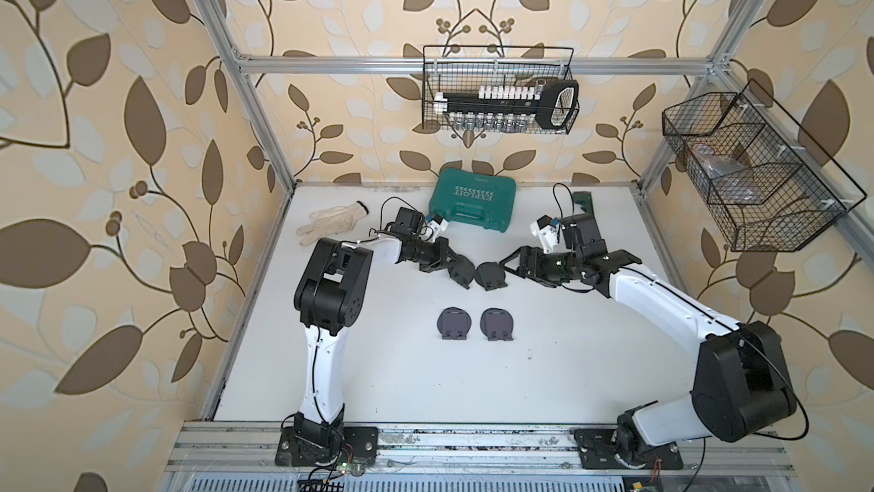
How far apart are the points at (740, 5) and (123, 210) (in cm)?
130.5
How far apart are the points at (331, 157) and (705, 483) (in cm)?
121.2
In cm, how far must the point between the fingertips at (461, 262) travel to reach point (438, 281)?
7.9
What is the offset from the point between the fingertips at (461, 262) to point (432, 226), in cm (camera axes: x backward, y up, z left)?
2.0, 9.7, 7.8
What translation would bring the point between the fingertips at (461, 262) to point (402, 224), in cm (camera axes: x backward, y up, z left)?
12.2, 10.1, 14.4
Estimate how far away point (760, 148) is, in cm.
77.2
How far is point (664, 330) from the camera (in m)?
0.53
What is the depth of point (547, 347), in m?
0.88
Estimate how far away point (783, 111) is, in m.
0.72
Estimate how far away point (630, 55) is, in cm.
92.7
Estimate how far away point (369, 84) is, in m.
0.99
